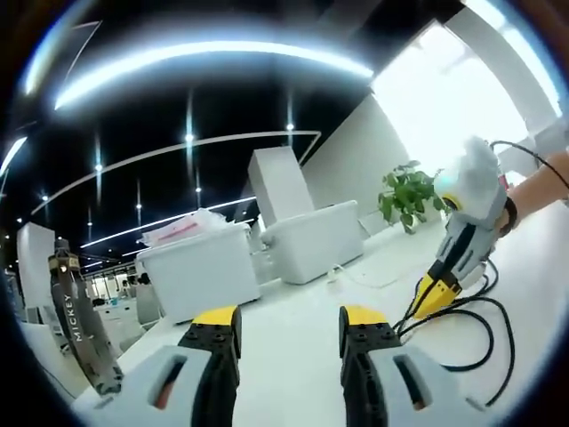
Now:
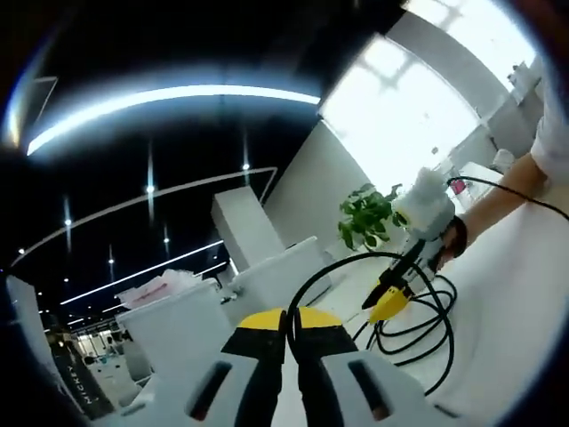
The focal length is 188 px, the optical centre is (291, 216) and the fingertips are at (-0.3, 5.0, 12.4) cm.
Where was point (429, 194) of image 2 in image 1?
[482, 171]
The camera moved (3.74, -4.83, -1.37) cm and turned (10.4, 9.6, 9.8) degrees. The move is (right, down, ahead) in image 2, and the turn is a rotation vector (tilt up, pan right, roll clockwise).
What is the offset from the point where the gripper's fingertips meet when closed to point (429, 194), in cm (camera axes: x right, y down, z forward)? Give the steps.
In image 1: (482, 171)
Lens distortion: too large to triangulate
Estimated depth: about 18.0 cm
Right of the camera: about 16.7 cm
Down from the camera: about -2.7 cm
Offset = (right, down, depth) - fingertips = (16.7, -2.7, 18.0) - (-0.3, 5.0, 12.4) = (17.0, -7.7, 5.6) cm
Would closing now pinch that exact spot? no
